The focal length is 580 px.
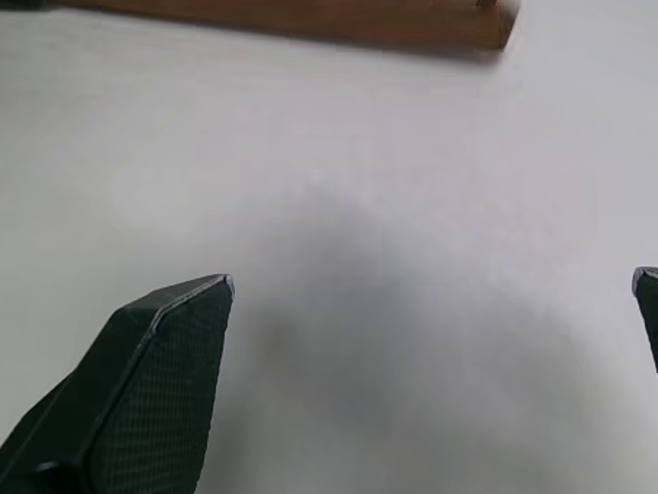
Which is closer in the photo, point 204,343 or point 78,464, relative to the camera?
point 78,464

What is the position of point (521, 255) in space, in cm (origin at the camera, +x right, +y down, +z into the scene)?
(5.9, 0.3, 17.2)

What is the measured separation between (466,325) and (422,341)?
0.01 m

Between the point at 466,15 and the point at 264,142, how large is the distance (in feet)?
0.36

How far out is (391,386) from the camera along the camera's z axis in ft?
0.44

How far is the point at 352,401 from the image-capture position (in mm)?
131

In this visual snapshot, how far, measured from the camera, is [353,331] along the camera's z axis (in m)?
0.14

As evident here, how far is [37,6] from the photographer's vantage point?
0.22 meters

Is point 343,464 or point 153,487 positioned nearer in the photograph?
point 153,487

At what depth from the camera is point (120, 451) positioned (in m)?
0.06

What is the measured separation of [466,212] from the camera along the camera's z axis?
0.599 feet

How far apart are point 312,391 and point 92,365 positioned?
0.229ft

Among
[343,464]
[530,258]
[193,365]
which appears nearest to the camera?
[193,365]

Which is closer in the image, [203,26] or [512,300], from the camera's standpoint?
[512,300]

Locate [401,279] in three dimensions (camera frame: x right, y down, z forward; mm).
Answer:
(20, 9, 160)

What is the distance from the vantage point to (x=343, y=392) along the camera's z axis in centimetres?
13.2

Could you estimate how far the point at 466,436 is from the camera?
129mm

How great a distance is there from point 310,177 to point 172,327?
0.361ft

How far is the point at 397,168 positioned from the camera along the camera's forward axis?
192 millimetres

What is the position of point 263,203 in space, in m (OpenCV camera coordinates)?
(-0.019, -0.013, 0.172)

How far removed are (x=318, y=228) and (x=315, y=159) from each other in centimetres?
3.0

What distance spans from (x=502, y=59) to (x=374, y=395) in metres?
0.19

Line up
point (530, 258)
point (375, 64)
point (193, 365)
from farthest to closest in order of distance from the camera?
point (375, 64) > point (530, 258) > point (193, 365)
